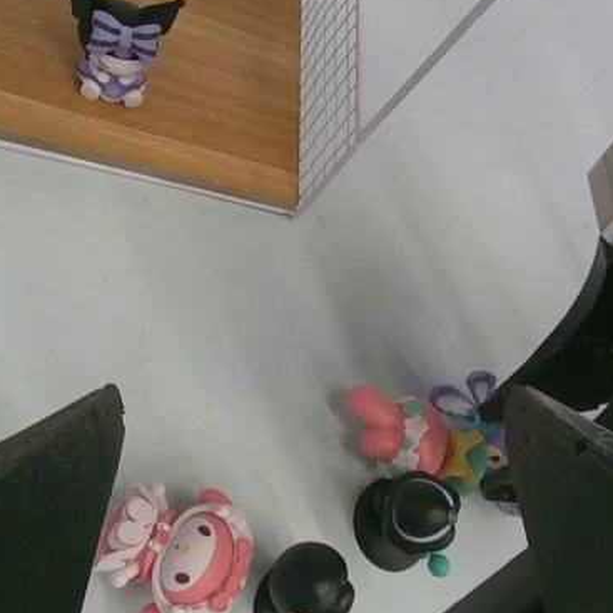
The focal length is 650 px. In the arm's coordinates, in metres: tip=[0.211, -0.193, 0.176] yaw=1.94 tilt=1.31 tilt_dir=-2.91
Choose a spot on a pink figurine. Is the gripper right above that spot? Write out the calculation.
Pink figurine: at (191, 555)
Spot straight below the gripper: (155, 493)
Error right in the picture ≈ 0.013 m
Error up in the picture ≈ -0.025 m
Picture right, in the arm's axes = (cos(yaw), sin(yaw)) = (cos(1.94), sin(1.94)) = (-0.361, 0.933)
Picture up, in the arm's axes = (-sin(yaw), cos(yaw)) = (-0.933, -0.361)
Move = error right * picture right + error up * picture up = 0.013 * (-0.361, 0.933) + (-0.025) * (-0.933, -0.361) = (0.019, 0.021) m
Target = tip + move = (0.211, -0.193) + (0.019, 0.021) = (0.230, -0.172) m
Length of the move = sqrt(0.019^2 + 0.021^2) = 0.028 m
Lined up (within 0.02 m)? 0.028 >= 0.02, so no
